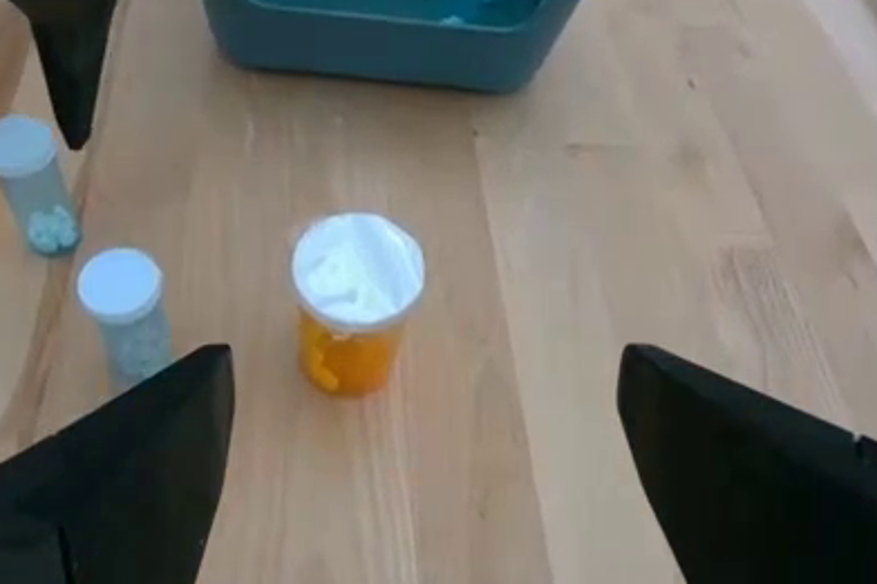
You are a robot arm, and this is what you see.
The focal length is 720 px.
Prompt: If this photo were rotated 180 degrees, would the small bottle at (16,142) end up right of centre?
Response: yes

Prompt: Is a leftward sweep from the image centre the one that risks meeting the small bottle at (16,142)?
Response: yes

